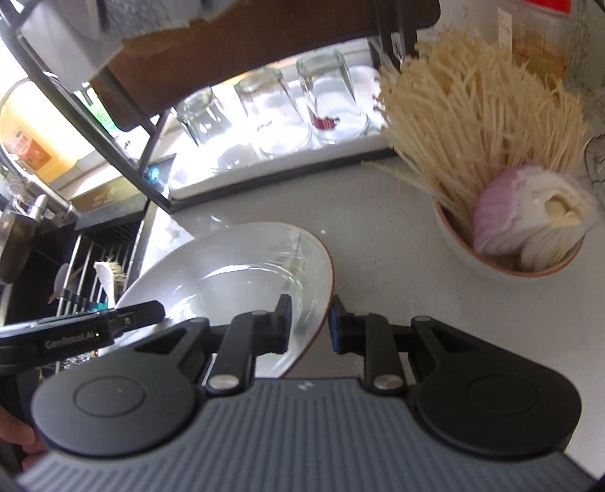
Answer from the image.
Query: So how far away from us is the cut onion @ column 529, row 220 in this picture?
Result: ~10.2 cm
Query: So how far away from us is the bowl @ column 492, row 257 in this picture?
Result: ~12.9 cm
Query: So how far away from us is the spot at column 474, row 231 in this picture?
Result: ~12.8 cm
